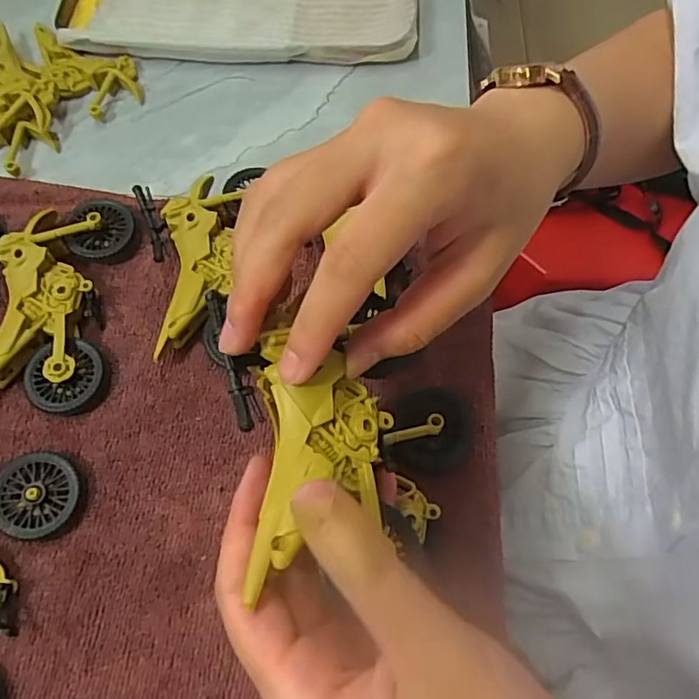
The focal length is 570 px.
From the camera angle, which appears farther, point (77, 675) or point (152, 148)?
point (152, 148)

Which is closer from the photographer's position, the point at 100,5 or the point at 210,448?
the point at 210,448

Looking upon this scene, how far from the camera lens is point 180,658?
0.23 metres

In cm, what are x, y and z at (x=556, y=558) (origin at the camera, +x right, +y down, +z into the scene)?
(11.1, 11.3, 31.4)

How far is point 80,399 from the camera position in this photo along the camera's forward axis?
0.858 feet

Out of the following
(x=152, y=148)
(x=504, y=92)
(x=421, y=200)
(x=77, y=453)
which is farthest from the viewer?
(x=152, y=148)

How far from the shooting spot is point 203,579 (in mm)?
239

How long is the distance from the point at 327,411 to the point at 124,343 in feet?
0.47

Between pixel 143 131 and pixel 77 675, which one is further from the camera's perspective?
pixel 143 131

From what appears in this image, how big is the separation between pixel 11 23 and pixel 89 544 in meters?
0.36

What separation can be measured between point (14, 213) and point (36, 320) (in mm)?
83

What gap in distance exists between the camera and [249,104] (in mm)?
363

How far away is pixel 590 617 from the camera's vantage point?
0.968ft

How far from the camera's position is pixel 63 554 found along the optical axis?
0.24 metres

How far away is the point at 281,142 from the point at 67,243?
14.0cm

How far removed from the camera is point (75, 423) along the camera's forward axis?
264 millimetres

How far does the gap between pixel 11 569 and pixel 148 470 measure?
66 mm

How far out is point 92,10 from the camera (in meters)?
0.39

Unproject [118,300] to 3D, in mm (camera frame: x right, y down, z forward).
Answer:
(-121, -25, 292)

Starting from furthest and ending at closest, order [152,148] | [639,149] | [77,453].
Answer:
[152,148], [639,149], [77,453]

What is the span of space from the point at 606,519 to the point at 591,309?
177mm

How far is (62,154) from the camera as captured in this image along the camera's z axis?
338mm

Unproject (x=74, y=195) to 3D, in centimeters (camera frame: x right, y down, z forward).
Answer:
(-15.8, -8.8, 31.9)
